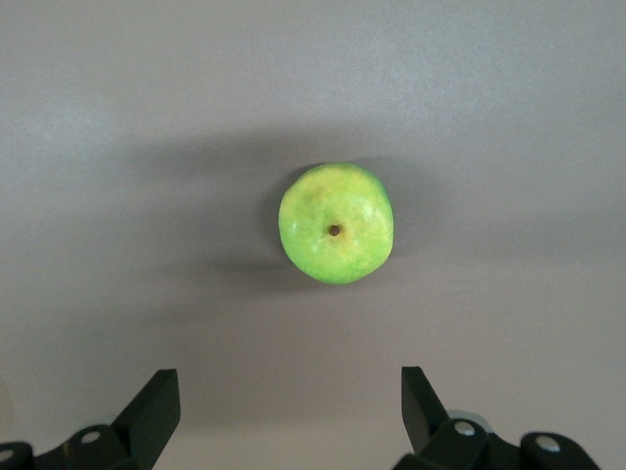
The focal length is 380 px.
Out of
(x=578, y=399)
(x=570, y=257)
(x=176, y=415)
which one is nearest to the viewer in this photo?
(x=176, y=415)

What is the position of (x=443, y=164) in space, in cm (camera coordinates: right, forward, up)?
(9.5, 28.0, 5.3)

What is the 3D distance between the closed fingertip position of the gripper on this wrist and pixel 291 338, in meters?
0.17

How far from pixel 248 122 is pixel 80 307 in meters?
0.22

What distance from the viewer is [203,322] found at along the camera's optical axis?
13.07 inches

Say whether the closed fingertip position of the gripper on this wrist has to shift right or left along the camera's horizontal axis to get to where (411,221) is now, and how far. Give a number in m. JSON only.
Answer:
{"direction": "right", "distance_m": 0.086}

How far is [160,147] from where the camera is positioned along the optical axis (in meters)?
0.29

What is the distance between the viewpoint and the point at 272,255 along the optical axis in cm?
31.0

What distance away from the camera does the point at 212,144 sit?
28.4 cm

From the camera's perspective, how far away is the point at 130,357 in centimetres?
34.8

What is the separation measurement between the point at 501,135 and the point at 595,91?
0.218ft

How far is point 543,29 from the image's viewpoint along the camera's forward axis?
250 mm

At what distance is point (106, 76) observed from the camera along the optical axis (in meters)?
0.27

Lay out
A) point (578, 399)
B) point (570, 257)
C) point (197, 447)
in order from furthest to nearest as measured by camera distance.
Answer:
1. point (197, 447)
2. point (578, 399)
3. point (570, 257)

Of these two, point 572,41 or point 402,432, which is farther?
point 402,432

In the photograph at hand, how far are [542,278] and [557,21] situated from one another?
187mm

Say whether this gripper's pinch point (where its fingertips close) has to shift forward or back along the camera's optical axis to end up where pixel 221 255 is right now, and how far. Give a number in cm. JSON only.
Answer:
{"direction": "forward", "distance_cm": 14.8}

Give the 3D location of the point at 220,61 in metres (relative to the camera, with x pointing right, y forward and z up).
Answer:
(-0.067, 0.266, 0.124)

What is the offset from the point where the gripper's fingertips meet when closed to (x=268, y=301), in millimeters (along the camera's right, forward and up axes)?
(-29, 159, 5)

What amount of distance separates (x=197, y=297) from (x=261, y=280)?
0.194ft

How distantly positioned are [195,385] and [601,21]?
16.71 inches

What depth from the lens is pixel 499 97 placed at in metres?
0.26

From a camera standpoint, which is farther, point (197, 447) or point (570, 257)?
point (197, 447)

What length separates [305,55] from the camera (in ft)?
0.86

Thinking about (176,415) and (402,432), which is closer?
(176,415)

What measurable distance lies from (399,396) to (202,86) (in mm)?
309

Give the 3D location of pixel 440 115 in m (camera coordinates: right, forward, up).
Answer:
(0.090, 0.270, 0.087)
